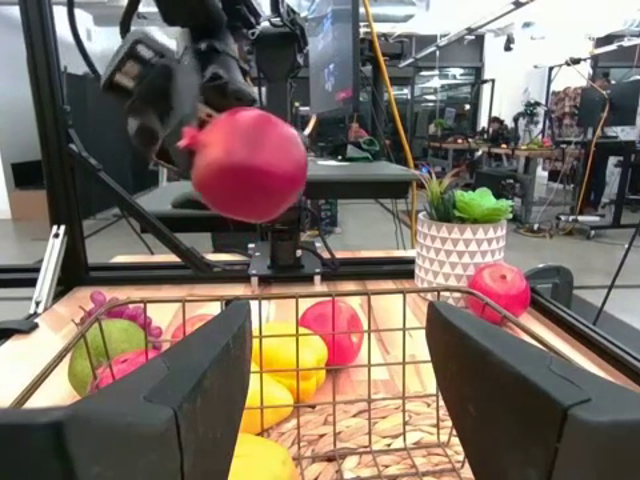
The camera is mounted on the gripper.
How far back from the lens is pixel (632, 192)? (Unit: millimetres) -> 4695 mm
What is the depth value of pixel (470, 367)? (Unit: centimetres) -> 8.5 cm
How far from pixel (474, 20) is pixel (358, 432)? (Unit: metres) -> 5.943 m
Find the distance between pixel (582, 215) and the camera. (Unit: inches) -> 184.4 in
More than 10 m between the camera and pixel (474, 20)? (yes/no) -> no
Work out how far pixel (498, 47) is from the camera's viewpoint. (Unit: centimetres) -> 540.2 cm
